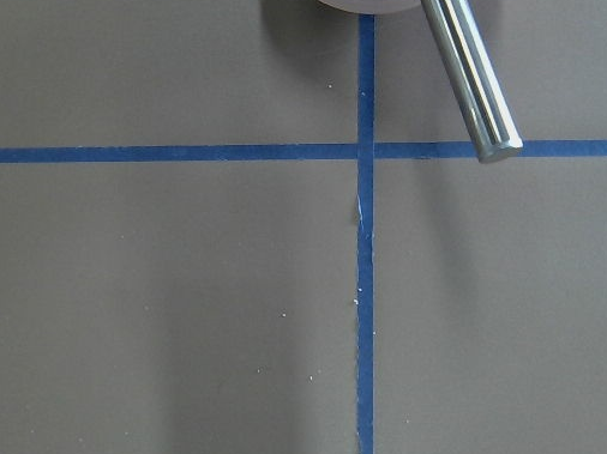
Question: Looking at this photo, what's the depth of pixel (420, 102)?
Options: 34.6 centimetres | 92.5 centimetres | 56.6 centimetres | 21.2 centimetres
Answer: 34.6 centimetres

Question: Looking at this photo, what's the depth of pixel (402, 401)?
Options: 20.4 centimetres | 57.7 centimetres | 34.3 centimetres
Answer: 34.3 centimetres

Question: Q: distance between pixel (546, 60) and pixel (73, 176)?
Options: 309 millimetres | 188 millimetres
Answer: 309 millimetres

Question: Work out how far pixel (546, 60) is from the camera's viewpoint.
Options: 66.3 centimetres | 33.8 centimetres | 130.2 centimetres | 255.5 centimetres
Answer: 33.8 centimetres

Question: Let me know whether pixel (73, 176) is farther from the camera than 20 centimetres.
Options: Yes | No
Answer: Yes

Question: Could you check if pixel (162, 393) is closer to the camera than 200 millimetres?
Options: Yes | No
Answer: No

